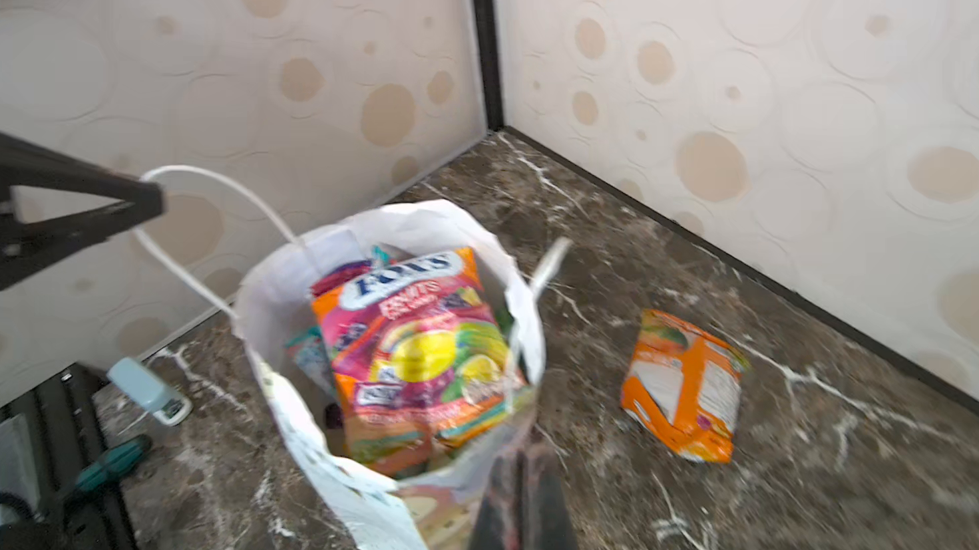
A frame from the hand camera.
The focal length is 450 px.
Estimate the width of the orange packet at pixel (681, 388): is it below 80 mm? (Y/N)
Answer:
N
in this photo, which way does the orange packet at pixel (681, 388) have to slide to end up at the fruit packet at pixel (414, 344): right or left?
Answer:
Left
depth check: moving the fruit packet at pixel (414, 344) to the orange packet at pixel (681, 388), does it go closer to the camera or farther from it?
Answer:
Farther
